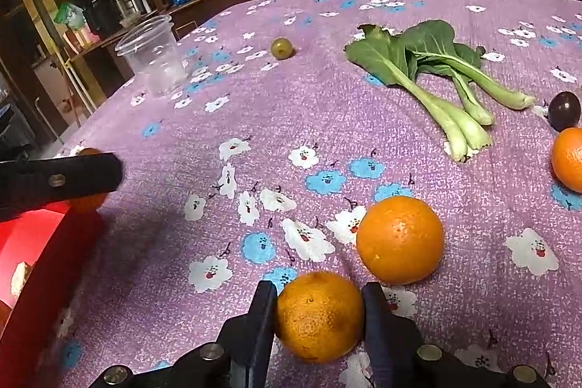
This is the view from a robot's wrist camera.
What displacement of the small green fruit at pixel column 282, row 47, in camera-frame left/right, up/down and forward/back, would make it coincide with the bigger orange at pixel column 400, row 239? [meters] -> 0.065 metres right, 0.177 metres down, 0.193 metres back.
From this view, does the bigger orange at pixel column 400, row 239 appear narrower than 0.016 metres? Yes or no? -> No.
